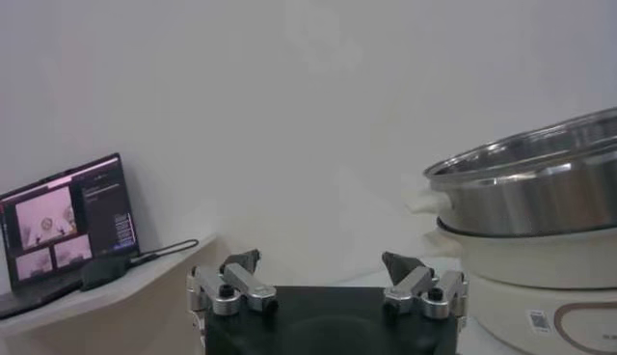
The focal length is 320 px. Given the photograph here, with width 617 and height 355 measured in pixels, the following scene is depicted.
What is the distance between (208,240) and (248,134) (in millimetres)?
260

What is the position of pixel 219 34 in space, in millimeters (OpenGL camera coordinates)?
(-214, 340, -744)

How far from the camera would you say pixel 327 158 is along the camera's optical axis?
726 mm

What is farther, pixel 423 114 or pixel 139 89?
pixel 139 89

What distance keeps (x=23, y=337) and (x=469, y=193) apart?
1.160 metres

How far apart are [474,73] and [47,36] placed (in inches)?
41.05

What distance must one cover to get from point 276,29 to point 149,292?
717 mm

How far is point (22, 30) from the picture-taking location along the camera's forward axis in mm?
814

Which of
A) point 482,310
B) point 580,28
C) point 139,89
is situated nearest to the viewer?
point 482,310

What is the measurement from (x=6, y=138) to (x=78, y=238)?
1.160 ft

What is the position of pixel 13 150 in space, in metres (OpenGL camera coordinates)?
(-0.787, 0.077, -0.834)

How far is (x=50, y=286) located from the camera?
2.014ft

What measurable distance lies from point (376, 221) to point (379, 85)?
30.3 cm

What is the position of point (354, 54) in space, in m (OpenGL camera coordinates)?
(0.098, 0.276, -0.704)

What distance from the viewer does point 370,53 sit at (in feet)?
2.292

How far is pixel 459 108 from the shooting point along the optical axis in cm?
68.1

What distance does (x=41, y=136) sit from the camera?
2.694 ft

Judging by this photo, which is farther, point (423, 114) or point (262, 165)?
point (262, 165)

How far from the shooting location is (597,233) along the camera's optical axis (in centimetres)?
27.8

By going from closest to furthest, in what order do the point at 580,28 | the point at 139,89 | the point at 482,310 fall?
the point at 482,310 < the point at 580,28 < the point at 139,89

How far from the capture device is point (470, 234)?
0.363 m

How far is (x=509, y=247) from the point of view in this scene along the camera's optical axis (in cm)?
32.8
